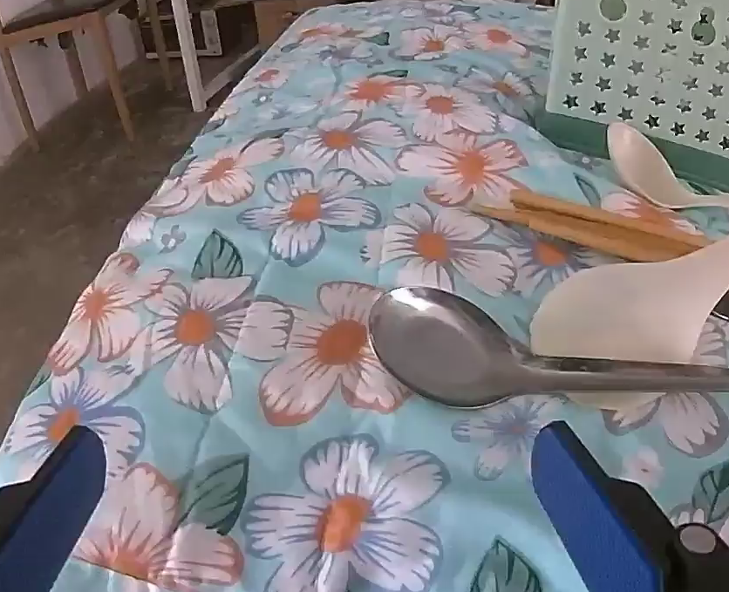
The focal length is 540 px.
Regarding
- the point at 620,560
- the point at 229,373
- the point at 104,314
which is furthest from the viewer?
the point at 104,314

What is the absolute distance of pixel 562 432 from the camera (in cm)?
10.7

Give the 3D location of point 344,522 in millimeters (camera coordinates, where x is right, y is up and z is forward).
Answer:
(-5, -71, 158)

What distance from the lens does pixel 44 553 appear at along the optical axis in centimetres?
7.3

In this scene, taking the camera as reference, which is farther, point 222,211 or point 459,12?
point 459,12

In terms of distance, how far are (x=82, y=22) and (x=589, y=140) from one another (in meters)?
1.27

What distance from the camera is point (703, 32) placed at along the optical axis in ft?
0.78

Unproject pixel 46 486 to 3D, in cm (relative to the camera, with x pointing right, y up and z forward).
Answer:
(-5.6, -3.4, 7.9)

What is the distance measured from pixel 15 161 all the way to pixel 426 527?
1.63m

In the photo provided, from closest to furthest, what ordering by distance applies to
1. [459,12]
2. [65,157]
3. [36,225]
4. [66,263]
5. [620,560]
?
[620,560], [459,12], [66,263], [36,225], [65,157]

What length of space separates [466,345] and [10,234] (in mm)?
1251

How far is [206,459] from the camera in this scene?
0.17 m

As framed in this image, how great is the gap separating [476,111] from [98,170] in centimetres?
121.7

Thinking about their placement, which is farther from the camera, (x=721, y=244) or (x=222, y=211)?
(x=222, y=211)

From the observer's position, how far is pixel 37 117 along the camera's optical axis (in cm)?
141.4

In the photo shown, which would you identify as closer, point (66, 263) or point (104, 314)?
point (104, 314)

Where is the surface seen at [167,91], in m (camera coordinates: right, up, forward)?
(-0.632, 0.669, 1.571)

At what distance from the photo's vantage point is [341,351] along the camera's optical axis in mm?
203

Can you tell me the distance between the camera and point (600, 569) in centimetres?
7.8

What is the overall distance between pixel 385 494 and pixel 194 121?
1.43 meters

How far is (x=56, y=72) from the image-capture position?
1434mm

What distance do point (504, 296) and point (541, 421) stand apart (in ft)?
0.20

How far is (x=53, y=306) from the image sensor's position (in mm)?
908
